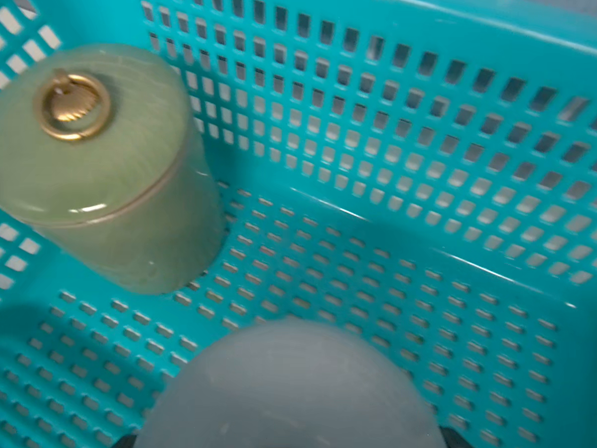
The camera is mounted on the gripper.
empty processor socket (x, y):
Not found
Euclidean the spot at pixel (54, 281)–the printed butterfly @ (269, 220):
No printed butterfly visible
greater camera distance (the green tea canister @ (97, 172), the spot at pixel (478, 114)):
The spot at pixel (478, 114)
